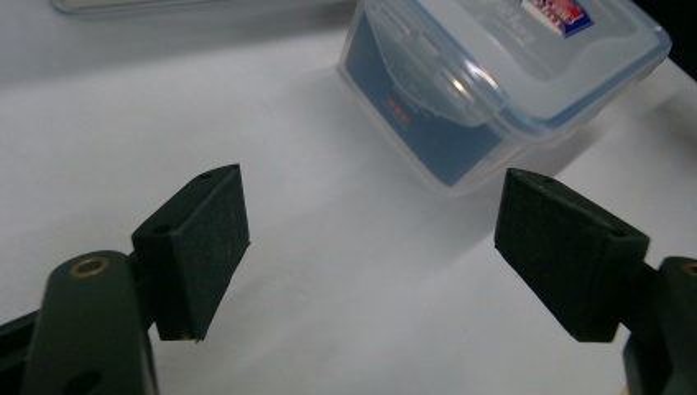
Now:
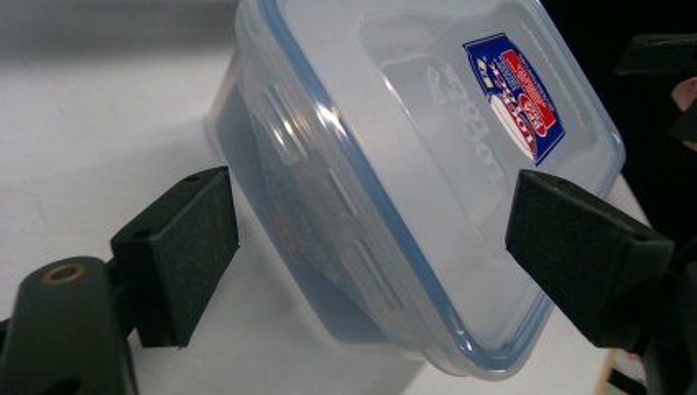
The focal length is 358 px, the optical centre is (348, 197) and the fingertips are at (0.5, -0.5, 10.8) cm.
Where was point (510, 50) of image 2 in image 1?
out of view
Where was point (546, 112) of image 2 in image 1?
[573, 9]
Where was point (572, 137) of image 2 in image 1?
[603, 26]
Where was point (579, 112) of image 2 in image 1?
[611, 12]
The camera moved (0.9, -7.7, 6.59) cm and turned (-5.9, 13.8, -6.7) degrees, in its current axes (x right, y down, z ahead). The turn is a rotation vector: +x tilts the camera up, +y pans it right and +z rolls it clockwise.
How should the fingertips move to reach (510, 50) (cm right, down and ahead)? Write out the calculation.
In image 1: out of view, so can't triangulate
Estimated depth ≈ 15.1 cm
Right of the camera = (x − centre x) × depth ÷ focal length = (510 − 348) × 15.1 ÷ 358 = 6.8 cm
Down from the camera = (y − centre y) × depth ÷ focal length = (50 − 197) × 15.1 ÷ 358 = -6.2 cm
From the fingertips = (right, down, depth) − fingertips = (6.8, -6.2, 15.1) − (0.5, -0.5, 10.8) = (6.3, -5.7, 4.3) cm
If I closed now, would that point be between the fingertips? no
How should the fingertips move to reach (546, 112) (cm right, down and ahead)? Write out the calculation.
In image 1: (573, 9)
Lens distortion: small
Corrected for the turn = (573, 9) rotated by (5.9, -13.8, 6.7) degrees = (495, 7)
Shift in y = 7 − 112 = -105 px
Pixels from centre = 7 − 197 = -190 px
Depth = (focal length × move down − pixels from centre × move ahead) ÷ shift = (358 × (-7.7) − (-190) × 6.59) ÷ (-105) = (-2756.6 − (-1252.1)) ÷ (-105) = -1504.5 ÷ (-105) = 14.3 cm
Right of the camera = (x − centre x) × depth ÷ focal length = (546 − 348) × 14.3 ÷ 358 = 7.9 cm
Down from the camera = (y − centre y) × depth ÷ focal length = (112 − 197) × 14.3 ÷ 358 = -3.4 cm
From the fingertips = (right, down, depth) − fingertips = (7.9, -3.4, 14.3) − (0.5, -0.5, 10.8) = (7.4, -2.9, 3.5) cm
If I closed now, would that point be between the fingertips? no
